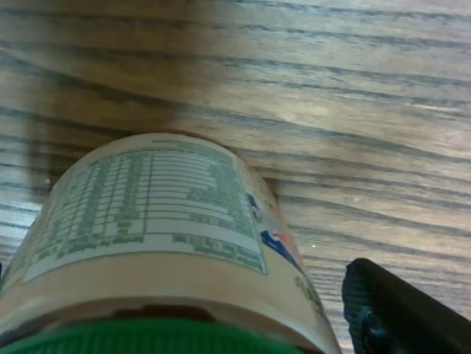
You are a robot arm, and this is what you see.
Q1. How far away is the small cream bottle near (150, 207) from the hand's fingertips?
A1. Estimated at 0.030 m.

